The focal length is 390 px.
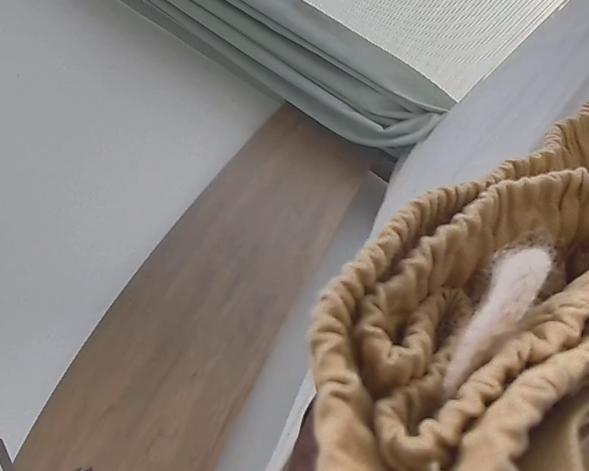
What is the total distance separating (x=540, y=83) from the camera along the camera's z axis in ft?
1.987

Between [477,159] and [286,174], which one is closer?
[477,159]

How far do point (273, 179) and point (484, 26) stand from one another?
0.825m

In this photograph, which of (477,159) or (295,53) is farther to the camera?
(295,53)

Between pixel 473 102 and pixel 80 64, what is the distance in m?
1.314

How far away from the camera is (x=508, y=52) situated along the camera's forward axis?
40.57 inches

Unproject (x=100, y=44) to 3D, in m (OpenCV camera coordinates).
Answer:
(-0.752, -0.667, 1.368)

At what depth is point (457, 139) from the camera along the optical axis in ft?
2.967

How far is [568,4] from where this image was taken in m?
0.711

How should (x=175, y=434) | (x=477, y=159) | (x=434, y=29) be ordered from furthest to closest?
(x=434, y=29) > (x=175, y=434) > (x=477, y=159)

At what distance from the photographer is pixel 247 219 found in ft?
3.882

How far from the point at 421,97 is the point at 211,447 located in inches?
46.49

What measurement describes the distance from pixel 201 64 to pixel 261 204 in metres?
0.648

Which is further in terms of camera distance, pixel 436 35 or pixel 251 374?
pixel 436 35

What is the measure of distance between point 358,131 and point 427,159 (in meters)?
0.330

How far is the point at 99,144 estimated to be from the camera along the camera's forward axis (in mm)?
1199

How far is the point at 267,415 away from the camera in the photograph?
37.60 inches

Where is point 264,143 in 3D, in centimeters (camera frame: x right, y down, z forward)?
(-10.8, -30.3, 132.7)

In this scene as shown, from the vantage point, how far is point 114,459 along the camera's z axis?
2.691 ft

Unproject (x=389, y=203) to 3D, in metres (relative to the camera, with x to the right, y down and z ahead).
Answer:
(0.279, -0.096, 1.152)

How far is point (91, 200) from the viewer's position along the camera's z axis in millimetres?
1114

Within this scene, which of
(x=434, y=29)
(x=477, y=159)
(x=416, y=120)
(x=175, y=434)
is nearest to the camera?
(x=477, y=159)

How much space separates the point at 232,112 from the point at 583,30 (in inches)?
44.54
